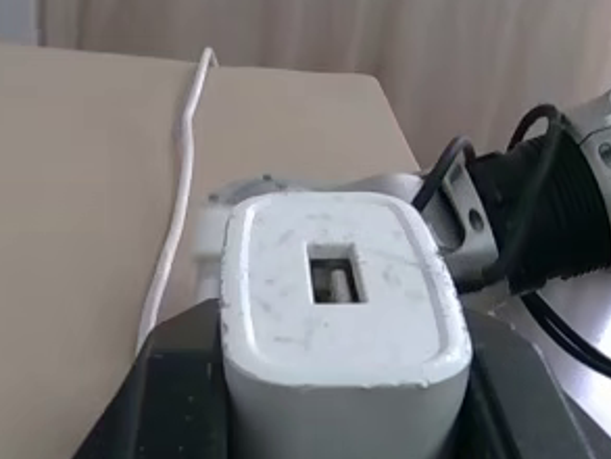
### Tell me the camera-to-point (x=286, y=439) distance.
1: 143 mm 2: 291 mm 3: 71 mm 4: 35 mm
3

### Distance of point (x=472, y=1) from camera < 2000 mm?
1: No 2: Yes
2

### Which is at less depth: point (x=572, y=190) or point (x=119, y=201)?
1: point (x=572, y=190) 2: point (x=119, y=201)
1

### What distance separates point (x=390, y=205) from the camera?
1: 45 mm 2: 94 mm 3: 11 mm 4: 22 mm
2

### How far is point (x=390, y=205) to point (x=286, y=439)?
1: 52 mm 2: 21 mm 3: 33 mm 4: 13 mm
3

